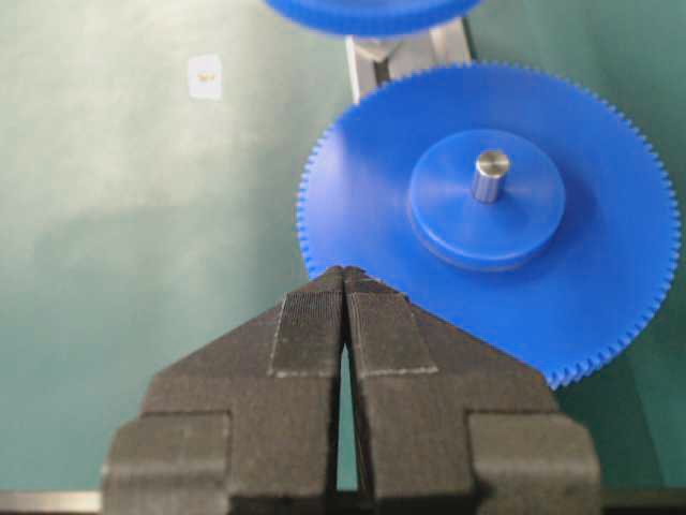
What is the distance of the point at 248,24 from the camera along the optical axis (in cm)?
38.4

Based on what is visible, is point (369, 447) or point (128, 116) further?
point (128, 116)

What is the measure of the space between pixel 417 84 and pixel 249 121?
10.1 centimetres

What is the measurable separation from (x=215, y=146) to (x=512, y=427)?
11.75 inches

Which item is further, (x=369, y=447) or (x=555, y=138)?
(x=555, y=138)

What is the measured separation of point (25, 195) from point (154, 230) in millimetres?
72

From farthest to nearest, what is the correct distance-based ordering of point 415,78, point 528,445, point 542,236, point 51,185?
1. point 51,185
2. point 415,78
3. point 542,236
4. point 528,445

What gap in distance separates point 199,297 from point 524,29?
223 millimetres

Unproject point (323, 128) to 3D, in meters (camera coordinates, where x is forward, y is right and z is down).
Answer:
(0.355, -0.008, -0.071)

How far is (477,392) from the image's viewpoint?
8.8 cm

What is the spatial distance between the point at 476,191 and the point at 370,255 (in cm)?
4.6

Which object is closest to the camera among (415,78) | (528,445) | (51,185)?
(528,445)

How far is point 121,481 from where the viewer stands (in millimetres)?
79

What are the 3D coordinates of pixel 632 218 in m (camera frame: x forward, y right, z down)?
(0.265, 0.112, -0.019)

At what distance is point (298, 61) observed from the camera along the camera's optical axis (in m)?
0.37

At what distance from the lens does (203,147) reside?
356mm

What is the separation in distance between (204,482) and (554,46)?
348 mm

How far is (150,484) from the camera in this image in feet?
0.26

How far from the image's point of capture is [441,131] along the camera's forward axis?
0.944 feet

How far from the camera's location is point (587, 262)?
0.26 m

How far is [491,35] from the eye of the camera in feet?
1.22

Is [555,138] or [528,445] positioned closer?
[528,445]

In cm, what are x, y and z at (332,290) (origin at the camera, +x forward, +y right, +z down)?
(13.5, -0.1, 0.4)
